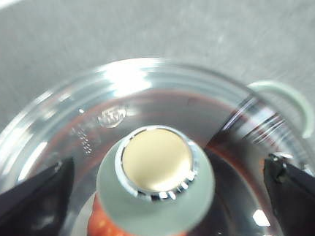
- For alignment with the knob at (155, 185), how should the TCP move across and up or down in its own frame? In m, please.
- Aligning the claw with the knob at (155, 185) in the gripper's frame takes 0.008 m left and 0.038 m down.
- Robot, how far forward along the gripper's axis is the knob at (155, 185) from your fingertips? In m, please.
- The forward offset of the knob at (155, 185) from the gripper's fingertips along the gripper's pointing direction is 0.042 m.
